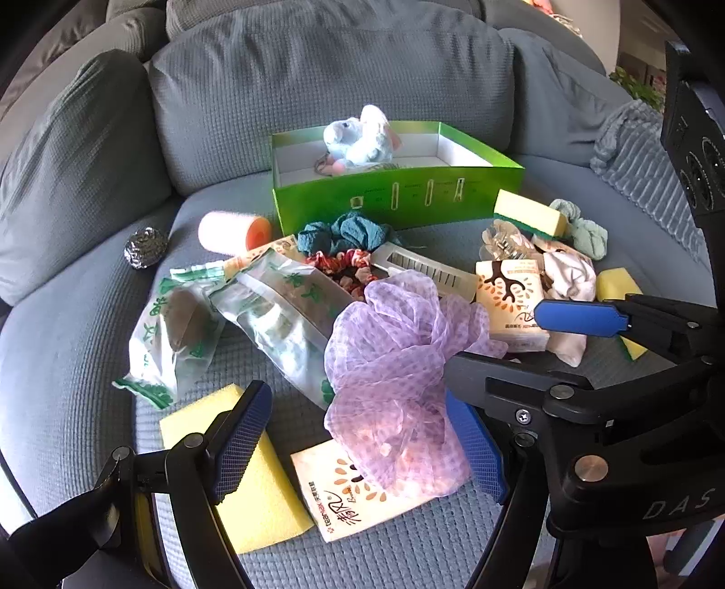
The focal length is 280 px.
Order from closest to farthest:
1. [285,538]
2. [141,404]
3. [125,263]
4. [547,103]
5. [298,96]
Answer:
1. [285,538]
2. [141,404]
3. [125,263]
4. [298,96]
5. [547,103]

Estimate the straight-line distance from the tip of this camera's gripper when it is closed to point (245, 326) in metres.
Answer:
0.082

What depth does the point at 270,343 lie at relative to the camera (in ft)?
0.533

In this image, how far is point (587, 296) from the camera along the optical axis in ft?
0.571

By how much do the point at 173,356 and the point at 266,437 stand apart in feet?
0.262

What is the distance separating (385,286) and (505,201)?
0.542 ft

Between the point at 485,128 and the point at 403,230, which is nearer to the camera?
the point at 403,230

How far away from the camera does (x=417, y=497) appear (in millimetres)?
112

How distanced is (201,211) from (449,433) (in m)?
0.393

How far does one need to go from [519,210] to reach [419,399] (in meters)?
0.199

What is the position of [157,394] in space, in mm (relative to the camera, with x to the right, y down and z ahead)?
(-133, 56, 142)

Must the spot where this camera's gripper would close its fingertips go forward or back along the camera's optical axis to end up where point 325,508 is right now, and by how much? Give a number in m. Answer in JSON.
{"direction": "back", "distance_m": 0.021}

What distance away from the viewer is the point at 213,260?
0.840 ft

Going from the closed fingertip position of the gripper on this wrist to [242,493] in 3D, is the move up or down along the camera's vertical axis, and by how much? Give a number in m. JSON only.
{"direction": "down", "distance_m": 0.058}

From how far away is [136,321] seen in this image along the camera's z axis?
23.3 cm

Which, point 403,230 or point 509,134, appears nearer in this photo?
point 403,230

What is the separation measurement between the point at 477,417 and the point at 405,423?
3.9 centimetres

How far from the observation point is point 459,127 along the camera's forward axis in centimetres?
38.9

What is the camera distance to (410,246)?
0.842 feet

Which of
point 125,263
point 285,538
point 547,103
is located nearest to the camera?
point 285,538

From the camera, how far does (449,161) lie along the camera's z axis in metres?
0.388

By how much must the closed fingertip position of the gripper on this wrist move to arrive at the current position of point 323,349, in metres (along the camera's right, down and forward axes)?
(-0.021, -0.011, 0.034)

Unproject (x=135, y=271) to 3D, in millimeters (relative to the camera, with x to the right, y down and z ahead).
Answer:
(-280, -47, 263)

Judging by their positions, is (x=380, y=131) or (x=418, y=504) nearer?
(x=418, y=504)

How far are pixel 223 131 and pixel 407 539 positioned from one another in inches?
18.63

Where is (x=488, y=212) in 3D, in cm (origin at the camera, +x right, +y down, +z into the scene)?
(14.9, -11.2, 28.5)

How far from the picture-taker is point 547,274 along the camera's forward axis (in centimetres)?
18.5
